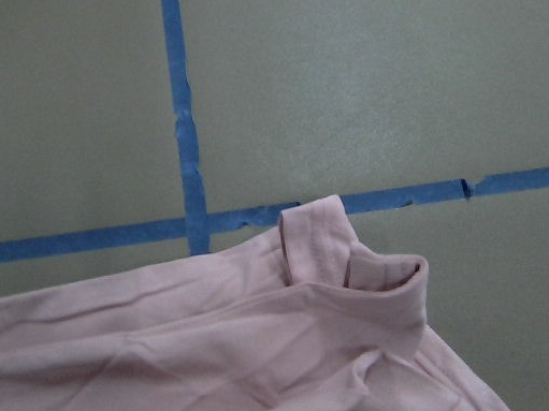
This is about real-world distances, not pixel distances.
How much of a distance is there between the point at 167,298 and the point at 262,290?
40mm

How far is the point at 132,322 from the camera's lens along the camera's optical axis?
0.20m

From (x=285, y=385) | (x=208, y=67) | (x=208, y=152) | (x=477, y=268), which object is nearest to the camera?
(x=285, y=385)

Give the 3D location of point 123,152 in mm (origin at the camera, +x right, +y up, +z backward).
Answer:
(-74, 26, -240)

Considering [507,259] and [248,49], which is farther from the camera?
[248,49]

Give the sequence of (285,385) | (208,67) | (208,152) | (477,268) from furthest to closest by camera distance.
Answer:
(208,67)
(208,152)
(477,268)
(285,385)

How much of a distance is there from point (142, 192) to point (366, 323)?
117 mm

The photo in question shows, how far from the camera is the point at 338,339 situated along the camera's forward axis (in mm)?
196

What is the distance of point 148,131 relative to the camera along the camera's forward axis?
9.64 inches

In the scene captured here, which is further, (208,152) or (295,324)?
(208,152)

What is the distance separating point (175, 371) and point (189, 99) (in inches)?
5.27

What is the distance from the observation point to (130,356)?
0.639 feet

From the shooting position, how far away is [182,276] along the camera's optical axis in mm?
210

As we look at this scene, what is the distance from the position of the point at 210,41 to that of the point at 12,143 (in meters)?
0.11

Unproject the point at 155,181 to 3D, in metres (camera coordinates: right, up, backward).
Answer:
(-0.057, 0.011, -0.234)

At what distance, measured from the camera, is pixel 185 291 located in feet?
0.68

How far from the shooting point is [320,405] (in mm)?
182

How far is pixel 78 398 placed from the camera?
7.59 inches

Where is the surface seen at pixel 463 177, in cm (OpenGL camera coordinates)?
(9.0, 1.3, -23.9)

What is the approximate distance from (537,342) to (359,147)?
11.5 cm

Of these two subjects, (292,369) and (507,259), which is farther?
(507,259)

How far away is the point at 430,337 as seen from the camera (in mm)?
202

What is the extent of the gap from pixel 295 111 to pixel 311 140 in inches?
0.73
